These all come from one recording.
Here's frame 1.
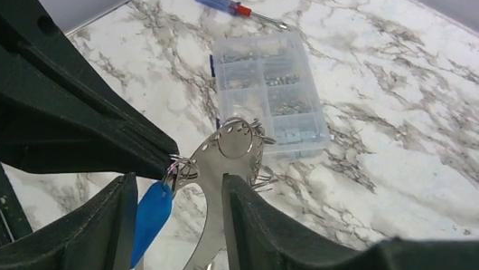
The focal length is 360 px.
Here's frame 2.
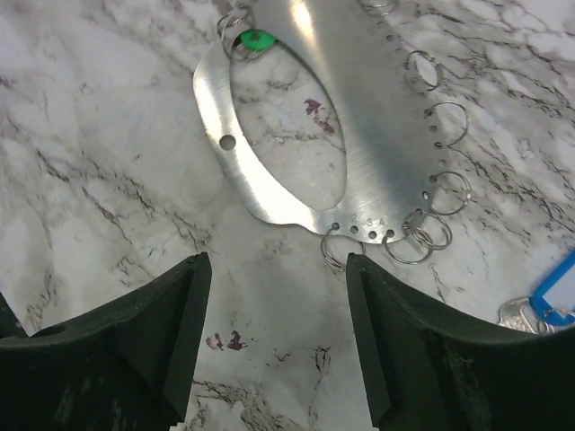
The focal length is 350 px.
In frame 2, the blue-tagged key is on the right.
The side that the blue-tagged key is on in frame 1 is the left.
